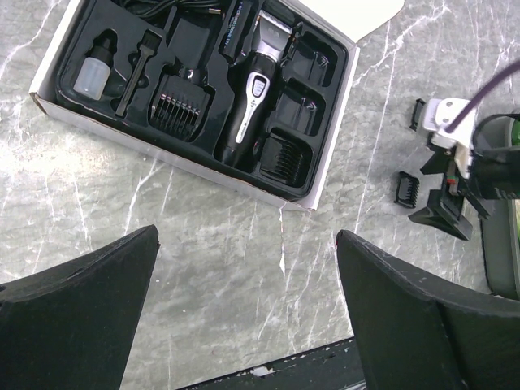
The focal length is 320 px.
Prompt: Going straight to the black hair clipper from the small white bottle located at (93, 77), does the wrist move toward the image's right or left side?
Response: Right.

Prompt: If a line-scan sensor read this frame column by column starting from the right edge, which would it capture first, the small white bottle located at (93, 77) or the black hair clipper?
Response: The black hair clipper.

